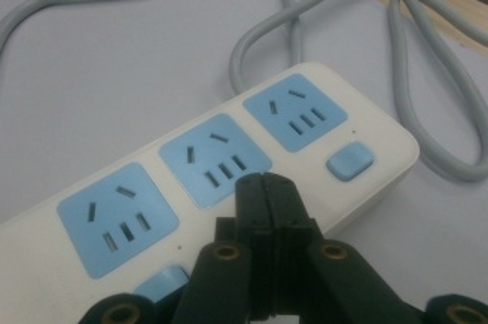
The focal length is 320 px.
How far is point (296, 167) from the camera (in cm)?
12.6
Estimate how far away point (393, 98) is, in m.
0.182
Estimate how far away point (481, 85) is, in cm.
18.8
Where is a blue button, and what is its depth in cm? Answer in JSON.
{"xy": [350, 161], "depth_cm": 12.6}
